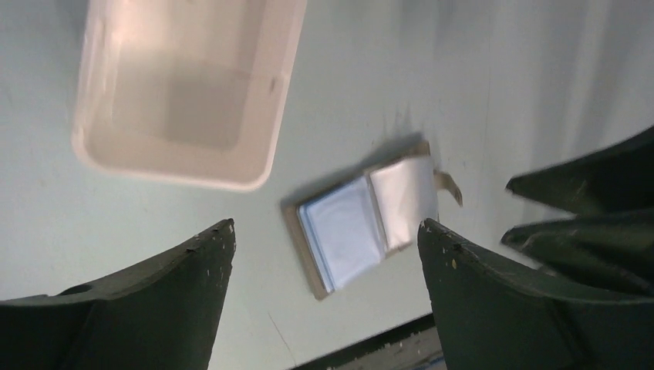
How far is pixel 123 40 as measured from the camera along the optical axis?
0.200m

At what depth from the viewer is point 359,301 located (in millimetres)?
349

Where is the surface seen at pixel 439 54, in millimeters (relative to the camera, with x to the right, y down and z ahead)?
(103, -124, 311)

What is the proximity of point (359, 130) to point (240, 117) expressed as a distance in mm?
105

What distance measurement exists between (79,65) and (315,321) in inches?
11.07

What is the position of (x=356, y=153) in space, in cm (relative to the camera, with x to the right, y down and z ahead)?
(2.4, -2.8, 29.9)

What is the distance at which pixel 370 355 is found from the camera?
1.234 feet

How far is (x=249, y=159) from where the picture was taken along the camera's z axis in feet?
0.718

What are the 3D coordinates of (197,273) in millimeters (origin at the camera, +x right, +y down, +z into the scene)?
(-42, 28, 106)

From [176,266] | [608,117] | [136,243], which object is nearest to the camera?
[176,266]

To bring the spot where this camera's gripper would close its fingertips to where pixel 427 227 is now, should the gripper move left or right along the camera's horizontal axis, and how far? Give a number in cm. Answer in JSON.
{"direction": "right", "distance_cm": 4.2}

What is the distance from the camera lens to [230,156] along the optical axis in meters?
0.246

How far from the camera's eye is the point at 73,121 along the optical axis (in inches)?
7.89

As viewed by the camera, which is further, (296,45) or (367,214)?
(367,214)

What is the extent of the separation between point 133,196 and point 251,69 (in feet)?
0.396

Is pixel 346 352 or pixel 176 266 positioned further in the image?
pixel 346 352

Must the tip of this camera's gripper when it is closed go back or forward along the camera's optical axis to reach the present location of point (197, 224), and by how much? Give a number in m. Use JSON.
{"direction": "forward", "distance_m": 0.102}

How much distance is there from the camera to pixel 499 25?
1.102 ft

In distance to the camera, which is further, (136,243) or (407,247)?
(407,247)

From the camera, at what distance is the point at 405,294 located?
0.379 meters

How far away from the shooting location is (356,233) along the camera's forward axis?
312mm

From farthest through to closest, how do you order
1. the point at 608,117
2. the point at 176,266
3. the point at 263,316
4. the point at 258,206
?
the point at 608,117 > the point at 263,316 > the point at 258,206 > the point at 176,266

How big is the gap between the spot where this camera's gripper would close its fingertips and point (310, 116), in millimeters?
142

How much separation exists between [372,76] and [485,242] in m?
0.270

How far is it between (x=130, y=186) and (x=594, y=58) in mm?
543

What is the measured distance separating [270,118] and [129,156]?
0.087 metres

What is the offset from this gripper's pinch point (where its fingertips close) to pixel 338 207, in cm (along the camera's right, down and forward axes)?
(1.0, 0.1, 14.4)
